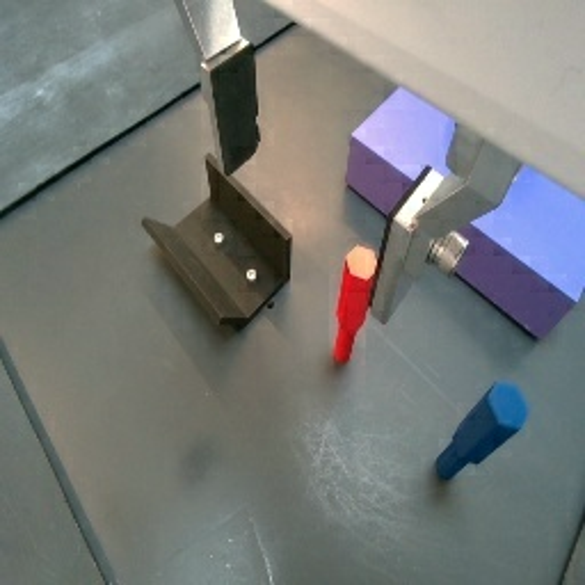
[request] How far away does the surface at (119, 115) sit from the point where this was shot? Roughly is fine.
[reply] 45 centimeters.
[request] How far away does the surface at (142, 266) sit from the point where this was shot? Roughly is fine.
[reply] 37 centimeters.
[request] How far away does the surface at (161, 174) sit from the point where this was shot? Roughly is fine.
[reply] 43 centimeters.
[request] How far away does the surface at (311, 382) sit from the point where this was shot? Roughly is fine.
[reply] 31 centimeters.
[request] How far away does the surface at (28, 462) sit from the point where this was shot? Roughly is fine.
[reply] 27 centimeters.
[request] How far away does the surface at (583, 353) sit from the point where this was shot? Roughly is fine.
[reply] 33 centimeters.
